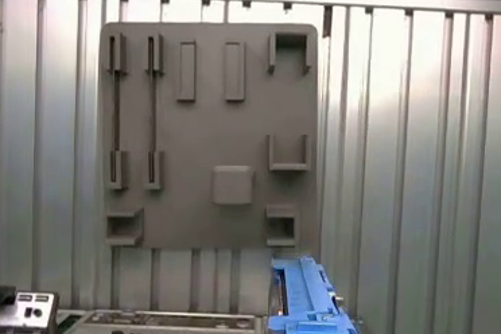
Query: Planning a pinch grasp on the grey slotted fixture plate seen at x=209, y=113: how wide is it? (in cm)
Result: 20.3
